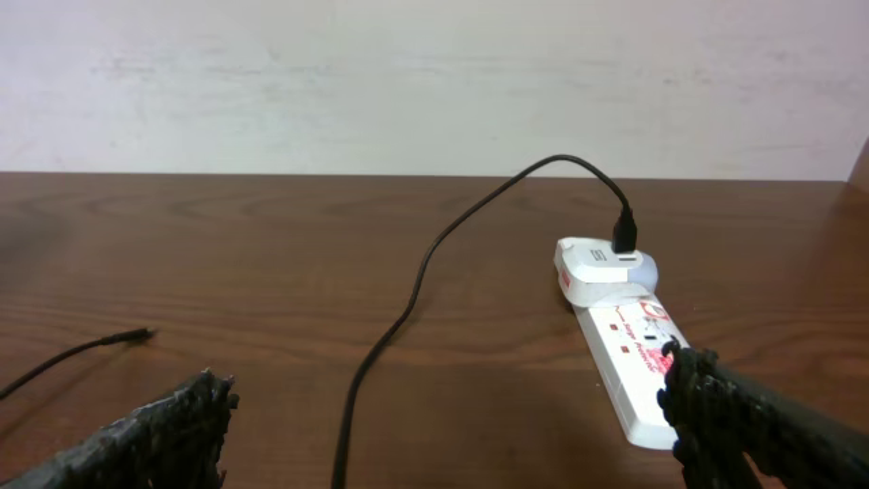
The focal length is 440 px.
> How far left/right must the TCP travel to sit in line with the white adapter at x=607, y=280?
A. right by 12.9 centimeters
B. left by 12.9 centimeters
A
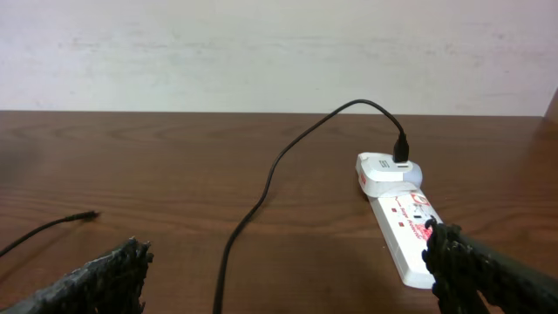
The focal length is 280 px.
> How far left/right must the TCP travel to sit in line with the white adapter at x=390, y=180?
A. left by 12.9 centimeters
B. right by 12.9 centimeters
B
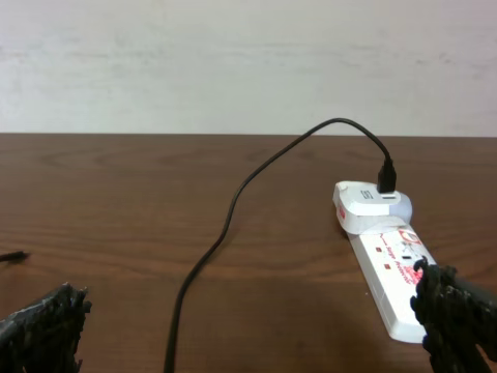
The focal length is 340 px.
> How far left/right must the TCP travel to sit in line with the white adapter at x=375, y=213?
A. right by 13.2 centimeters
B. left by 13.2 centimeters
A
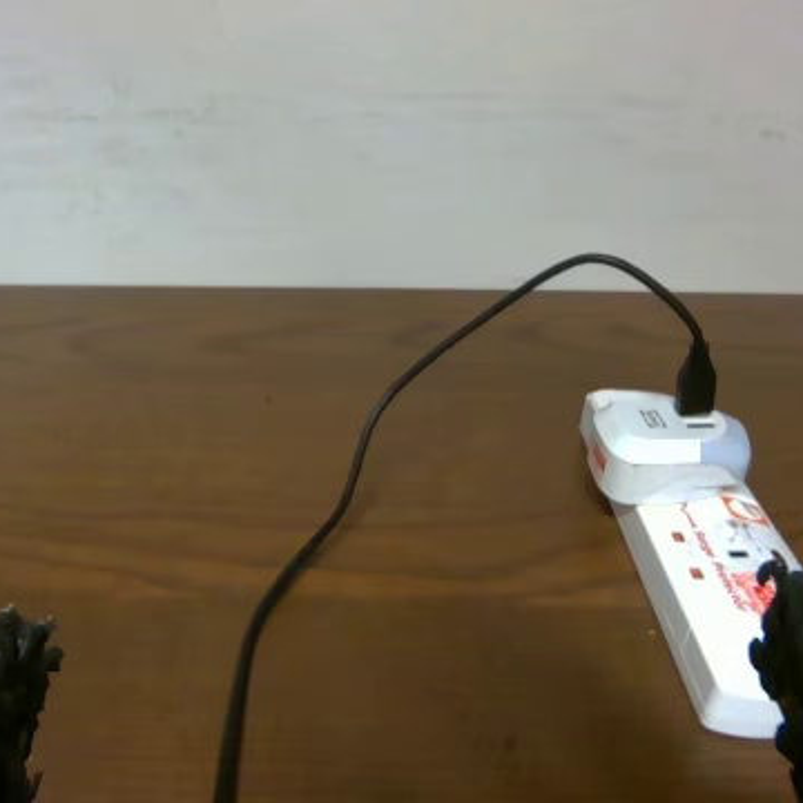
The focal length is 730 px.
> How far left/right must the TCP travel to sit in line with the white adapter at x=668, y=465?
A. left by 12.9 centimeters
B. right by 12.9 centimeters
B
